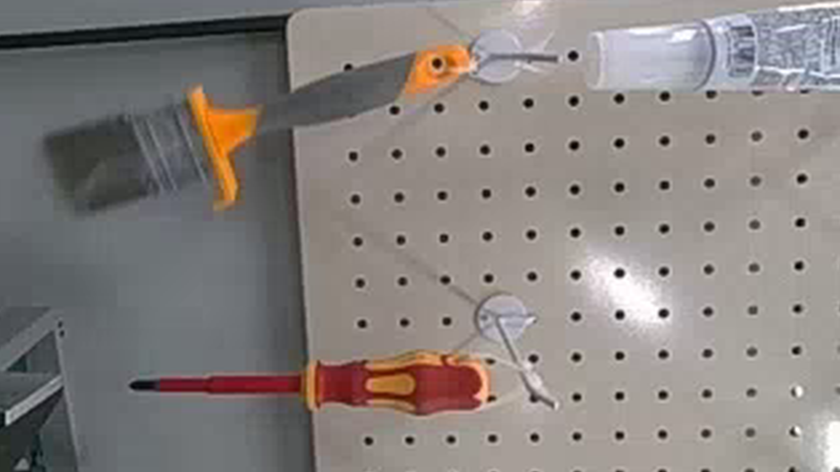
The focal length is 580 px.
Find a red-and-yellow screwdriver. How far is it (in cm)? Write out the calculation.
Position in the image: (425, 382)
Edge pixels: (132, 384), (489, 384)
Apparent size = 489 - 132 = 357 px
Actual size ≈ 20.0 cm
Distance from the camera = focal length * actual size / apparent size = 580 * 20.0 / 357 = 32.5 cm
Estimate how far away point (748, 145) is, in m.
0.370
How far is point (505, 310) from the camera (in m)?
0.390
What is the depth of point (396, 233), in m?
0.391
